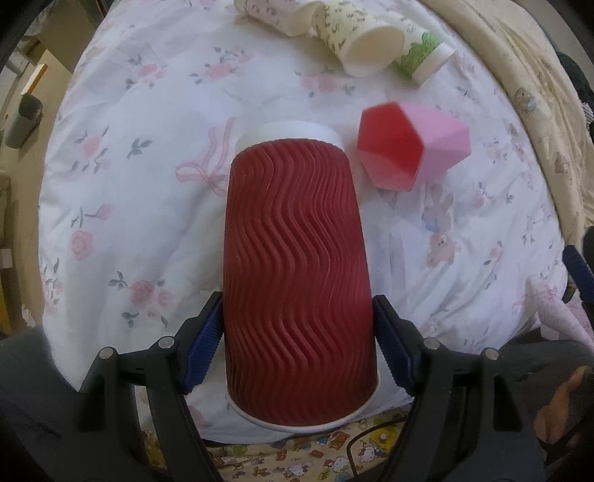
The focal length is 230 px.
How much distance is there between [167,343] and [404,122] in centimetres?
16.6

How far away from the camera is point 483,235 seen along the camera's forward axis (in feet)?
0.634

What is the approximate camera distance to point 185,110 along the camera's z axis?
144 mm

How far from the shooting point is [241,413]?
75mm

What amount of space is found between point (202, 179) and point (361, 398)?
0.522 ft

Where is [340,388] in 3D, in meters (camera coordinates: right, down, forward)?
(0.016, 0.057, 0.072)

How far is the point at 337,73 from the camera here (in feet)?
0.561

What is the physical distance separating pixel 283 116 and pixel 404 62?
5.72 inches

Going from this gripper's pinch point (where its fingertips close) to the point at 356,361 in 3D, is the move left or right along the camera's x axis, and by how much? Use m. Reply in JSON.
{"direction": "right", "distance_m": 0.023}

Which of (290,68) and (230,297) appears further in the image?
(290,68)

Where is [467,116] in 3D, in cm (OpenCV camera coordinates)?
(21.5, -15.5, 20.1)

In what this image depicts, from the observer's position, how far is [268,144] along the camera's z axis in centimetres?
8.7

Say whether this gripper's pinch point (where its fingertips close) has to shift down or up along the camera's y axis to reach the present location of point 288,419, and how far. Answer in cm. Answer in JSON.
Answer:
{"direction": "down", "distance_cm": 3.4}

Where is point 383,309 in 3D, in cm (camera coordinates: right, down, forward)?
(3.9, 3.2, 9.6)

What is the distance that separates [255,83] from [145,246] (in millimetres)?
154

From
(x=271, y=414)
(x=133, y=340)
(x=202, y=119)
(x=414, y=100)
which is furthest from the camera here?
(x=414, y=100)

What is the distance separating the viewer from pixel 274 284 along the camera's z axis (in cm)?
7.9

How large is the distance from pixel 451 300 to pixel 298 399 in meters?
0.178

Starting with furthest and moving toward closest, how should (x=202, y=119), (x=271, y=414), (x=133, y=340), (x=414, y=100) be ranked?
(x=414, y=100) > (x=202, y=119) > (x=133, y=340) > (x=271, y=414)

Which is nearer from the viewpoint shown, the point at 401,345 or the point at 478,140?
the point at 401,345

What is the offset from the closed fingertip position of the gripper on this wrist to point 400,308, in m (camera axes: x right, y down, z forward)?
(0.080, 0.020, 0.030)

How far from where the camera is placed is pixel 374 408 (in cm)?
16.6

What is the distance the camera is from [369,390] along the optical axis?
8.1 cm

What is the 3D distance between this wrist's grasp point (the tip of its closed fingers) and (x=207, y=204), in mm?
86

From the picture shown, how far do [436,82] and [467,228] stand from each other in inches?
7.23

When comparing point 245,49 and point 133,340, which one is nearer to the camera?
point 133,340

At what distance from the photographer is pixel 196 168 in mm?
145
